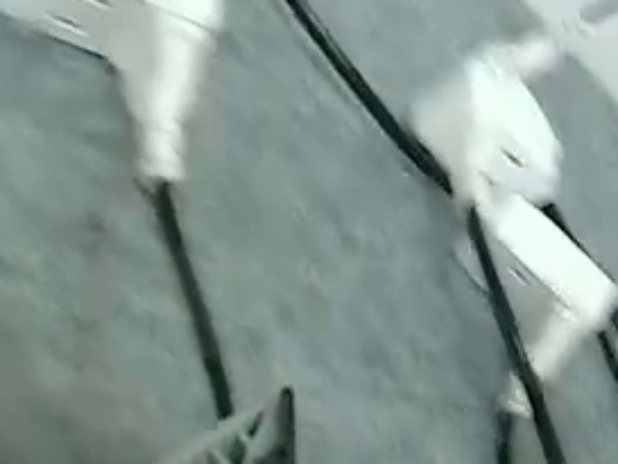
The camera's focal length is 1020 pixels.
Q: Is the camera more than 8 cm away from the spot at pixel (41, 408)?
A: yes
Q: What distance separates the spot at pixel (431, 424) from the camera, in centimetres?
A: About 28.7 cm.
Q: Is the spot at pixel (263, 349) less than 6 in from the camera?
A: no
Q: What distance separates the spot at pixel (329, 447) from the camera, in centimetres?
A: Maybe 25.5 cm.
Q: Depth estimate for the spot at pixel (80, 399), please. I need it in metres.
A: I'd say 0.209 m.
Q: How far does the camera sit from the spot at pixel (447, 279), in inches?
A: The spot at pixel (447, 279) sits about 12.8 in away.
